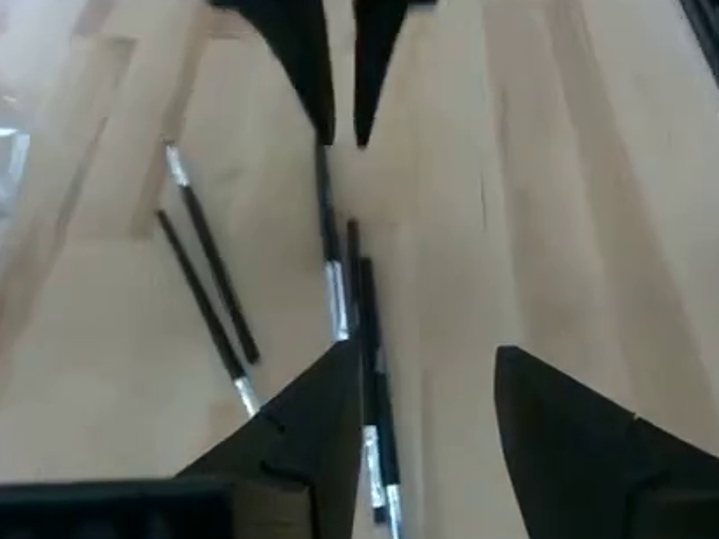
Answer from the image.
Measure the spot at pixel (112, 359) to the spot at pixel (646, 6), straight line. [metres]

Best guess: 0.421 metres.

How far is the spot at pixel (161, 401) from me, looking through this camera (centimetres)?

24.3 centimetres, roughly.

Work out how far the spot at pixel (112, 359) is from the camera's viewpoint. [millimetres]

Looks like 253 millimetres.

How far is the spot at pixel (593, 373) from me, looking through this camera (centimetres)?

It's about 25.0 centimetres away.

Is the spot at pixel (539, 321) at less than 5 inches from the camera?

no

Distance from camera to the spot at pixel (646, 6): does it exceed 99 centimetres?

no

